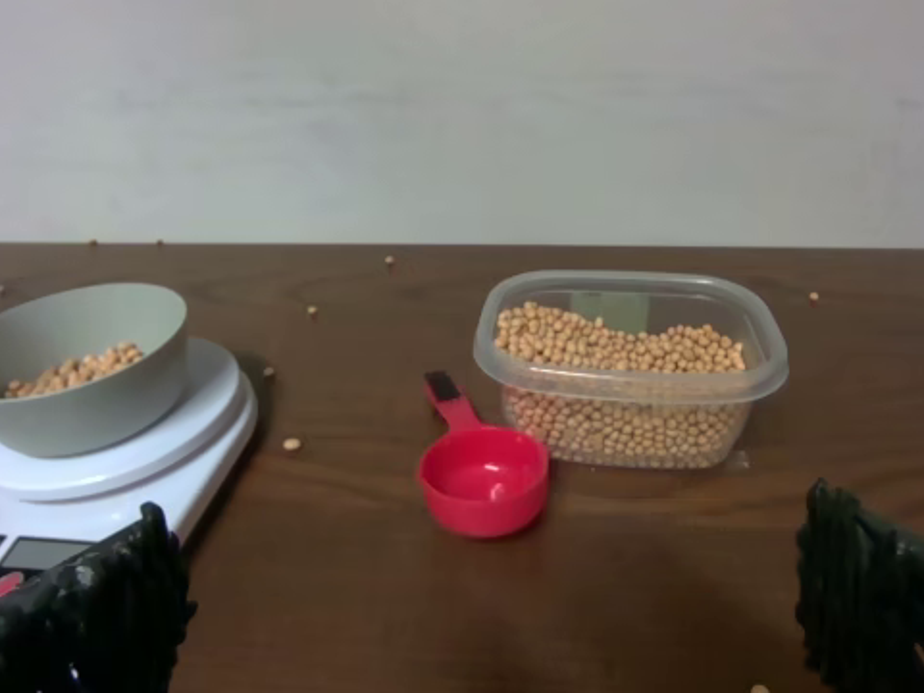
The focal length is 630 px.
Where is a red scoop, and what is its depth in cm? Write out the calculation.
Location: (484, 472)
Edges: (426, 451), (547, 461)
Apparent size = sqrt((547 - 426)^2 + (461 - 451)^2) = 121 px
True size: about 6.2 cm
Depth = focal length * true size / apparent size = 630 * 6.2 / 121 = 32.3 cm
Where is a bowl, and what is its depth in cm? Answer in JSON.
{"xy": [72, 324], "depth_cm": 37.4}
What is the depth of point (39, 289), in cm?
57.8
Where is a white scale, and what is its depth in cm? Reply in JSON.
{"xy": [8, 511], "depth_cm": 30.5}
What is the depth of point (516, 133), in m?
0.566
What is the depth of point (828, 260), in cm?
55.9
